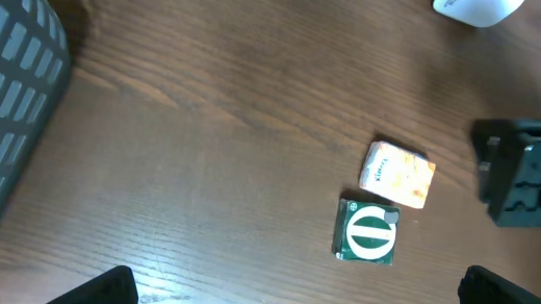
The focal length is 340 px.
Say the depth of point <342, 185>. Its depth is about 14.6 inches.
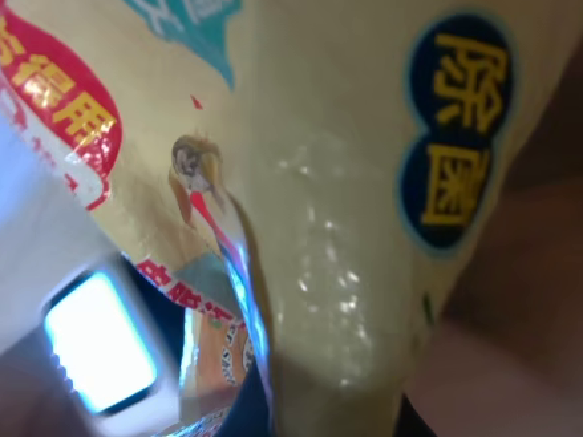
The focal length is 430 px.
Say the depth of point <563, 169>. Its depth is about 7.7 inches.
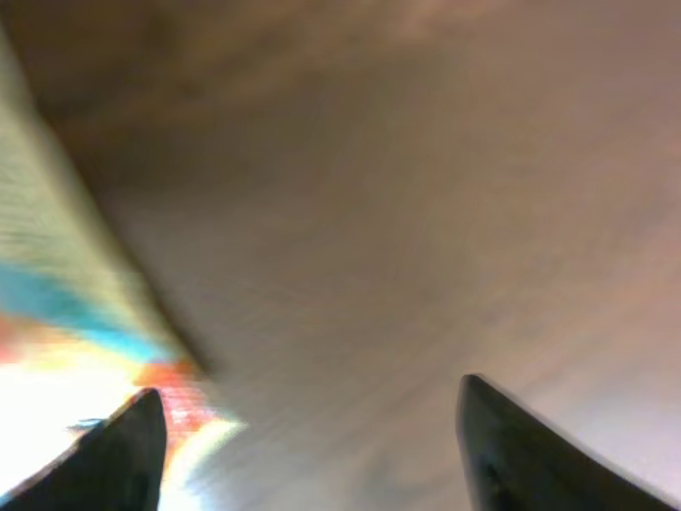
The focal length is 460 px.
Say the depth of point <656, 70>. Its depth is about 12.8 inches.
